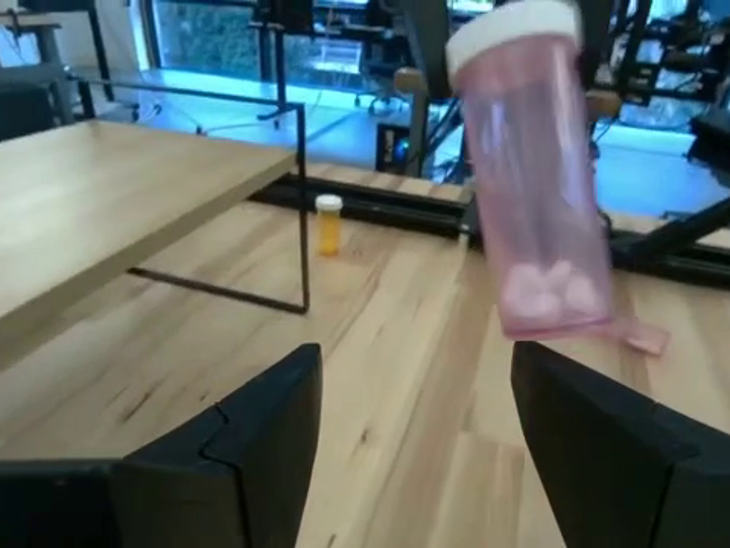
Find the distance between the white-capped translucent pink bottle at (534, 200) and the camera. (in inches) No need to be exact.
Looks like 4 inches.
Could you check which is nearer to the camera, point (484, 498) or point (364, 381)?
It looks like point (484, 498) is nearer.
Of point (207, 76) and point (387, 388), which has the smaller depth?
Point (387, 388), by the look of it.
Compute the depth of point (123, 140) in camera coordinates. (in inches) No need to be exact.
The depth is 15 inches.
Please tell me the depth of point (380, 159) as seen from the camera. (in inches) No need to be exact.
104 inches from the camera.
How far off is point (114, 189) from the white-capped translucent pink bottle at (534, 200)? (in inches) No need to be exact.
Best guess: 11 inches.
